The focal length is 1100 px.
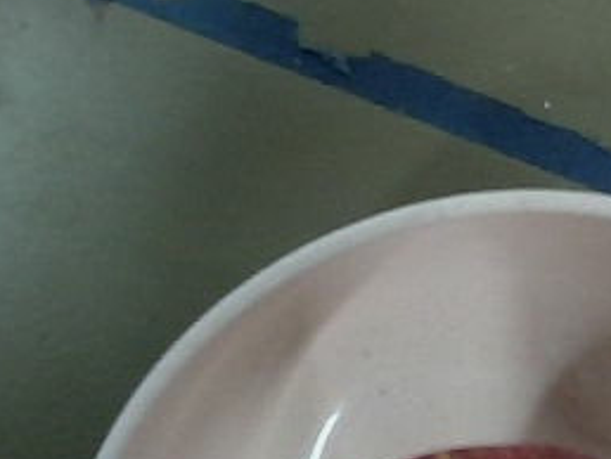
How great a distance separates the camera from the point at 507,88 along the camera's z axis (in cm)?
23.0

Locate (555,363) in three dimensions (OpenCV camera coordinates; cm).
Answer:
(5.4, 2.9, 23.4)

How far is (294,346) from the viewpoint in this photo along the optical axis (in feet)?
0.75

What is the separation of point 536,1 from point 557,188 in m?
0.04

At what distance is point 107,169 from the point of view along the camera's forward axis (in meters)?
0.24

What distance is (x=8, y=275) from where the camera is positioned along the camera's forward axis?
24.1 cm

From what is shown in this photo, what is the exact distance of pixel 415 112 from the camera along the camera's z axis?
23.2cm

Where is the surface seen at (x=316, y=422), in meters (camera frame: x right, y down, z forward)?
(0.002, 0.042, 0.238)

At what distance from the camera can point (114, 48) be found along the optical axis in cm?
23.4

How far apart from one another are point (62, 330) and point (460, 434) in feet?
0.29

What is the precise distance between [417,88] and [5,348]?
105 millimetres

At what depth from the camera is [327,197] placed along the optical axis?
23.5cm

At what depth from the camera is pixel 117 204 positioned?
238mm

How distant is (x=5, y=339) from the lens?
24.3 cm

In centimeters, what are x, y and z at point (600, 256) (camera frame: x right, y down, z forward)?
(6.0, 0.5, 21.8)

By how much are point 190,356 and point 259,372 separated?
0.176 ft

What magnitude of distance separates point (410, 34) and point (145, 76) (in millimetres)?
56

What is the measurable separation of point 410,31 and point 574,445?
96mm
